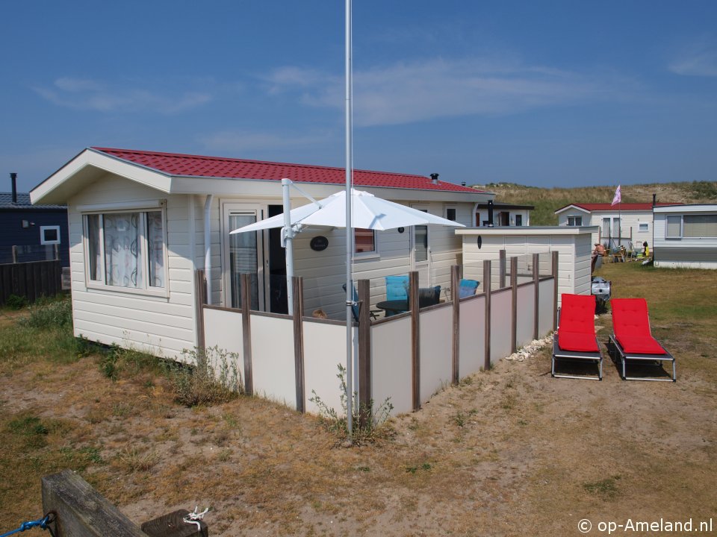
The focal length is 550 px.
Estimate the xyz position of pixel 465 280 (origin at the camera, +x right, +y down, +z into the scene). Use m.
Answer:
(1.38, 0.15, 7.08)

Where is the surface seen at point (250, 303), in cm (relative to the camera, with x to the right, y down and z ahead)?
(-119, 38, 605)

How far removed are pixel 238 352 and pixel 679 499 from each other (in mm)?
4349

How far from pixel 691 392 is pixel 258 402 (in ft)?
16.1

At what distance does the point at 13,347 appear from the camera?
28.4 ft

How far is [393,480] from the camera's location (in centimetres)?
427

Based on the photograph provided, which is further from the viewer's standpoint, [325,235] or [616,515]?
[325,235]

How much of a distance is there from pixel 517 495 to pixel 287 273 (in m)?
3.37

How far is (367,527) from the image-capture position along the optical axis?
3.62m

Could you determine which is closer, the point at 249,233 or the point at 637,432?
the point at 637,432

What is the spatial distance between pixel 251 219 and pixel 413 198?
139 inches

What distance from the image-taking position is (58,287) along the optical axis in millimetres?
14375

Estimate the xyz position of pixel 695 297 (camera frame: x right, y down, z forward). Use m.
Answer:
(8.19, 0.70, 13.33)

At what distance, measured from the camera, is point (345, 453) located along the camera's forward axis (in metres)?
4.74

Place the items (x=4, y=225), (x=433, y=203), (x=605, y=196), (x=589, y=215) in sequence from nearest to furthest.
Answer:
(x=433, y=203), (x=4, y=225), (x=589, y=215), (x=605, y=196)

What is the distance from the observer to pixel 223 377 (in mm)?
6277

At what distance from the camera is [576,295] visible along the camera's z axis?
8.31 meters

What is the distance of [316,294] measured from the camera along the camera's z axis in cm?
780

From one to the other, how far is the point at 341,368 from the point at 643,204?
27191mm

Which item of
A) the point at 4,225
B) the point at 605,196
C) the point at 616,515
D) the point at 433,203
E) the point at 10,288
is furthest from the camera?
the point at 605,196

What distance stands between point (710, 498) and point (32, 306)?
1375 centimetres

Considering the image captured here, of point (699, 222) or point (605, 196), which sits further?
point (605, 196)

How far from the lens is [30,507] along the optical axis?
13.2 feet
